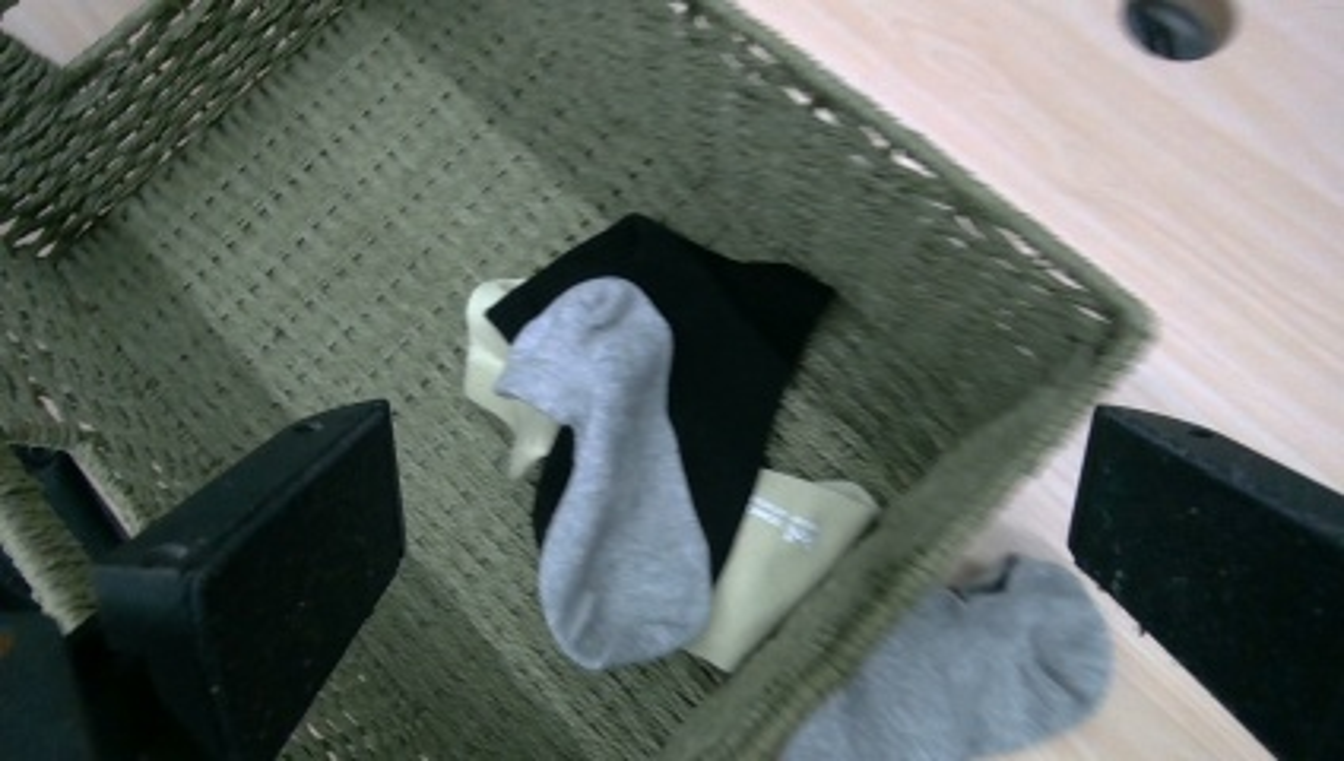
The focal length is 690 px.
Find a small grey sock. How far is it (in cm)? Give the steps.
Pixel: (629, 594)
Edge pixels: (572, 290), (637, 662)
Size in pixels = √((637 - 572)² + (662 - 290)²) = 378 px
True size ≈ 13.4 cm
Distance = focal length · true size / size in pixels = 690 · 13.4 / 378 = 24.5 cm
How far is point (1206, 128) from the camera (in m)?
0.305
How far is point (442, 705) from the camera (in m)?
0.281
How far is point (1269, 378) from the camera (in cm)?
28.1
